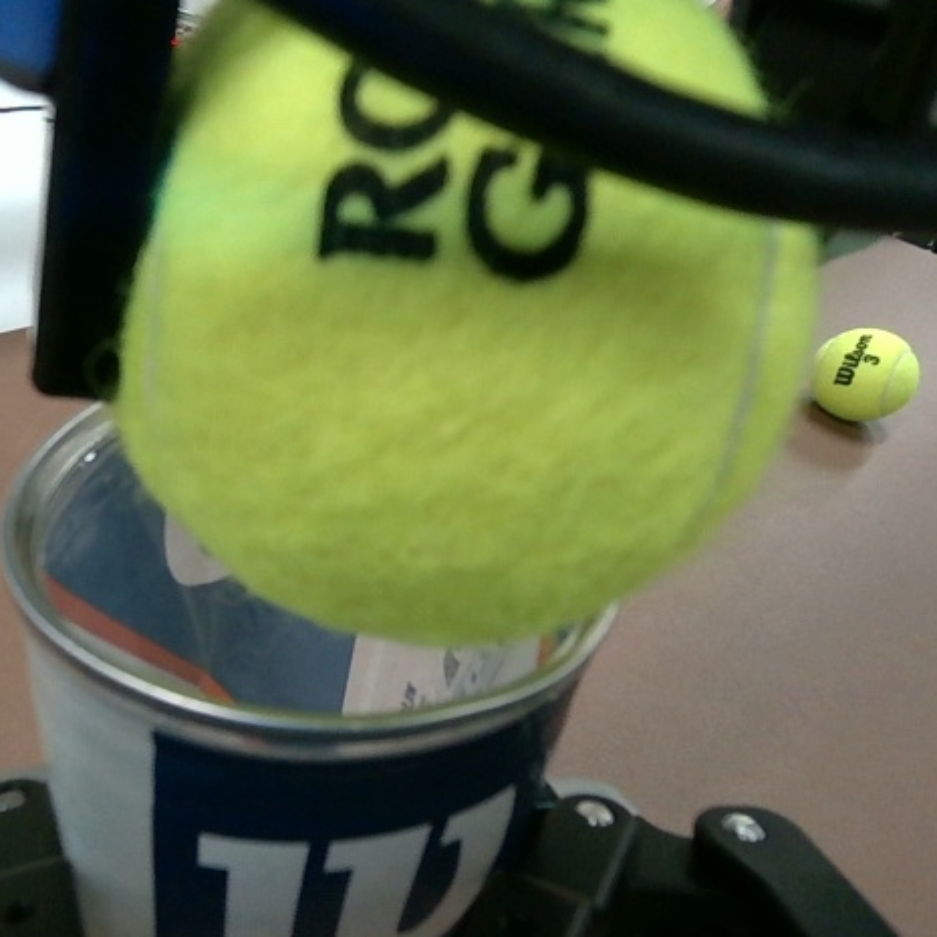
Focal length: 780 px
estimated width of the held ball at (464, 313)	0.060 m
the loose ball at (867, 373) depth (from camera)	0.534 m
depth reading for the can at (315, 778)	0.076 m
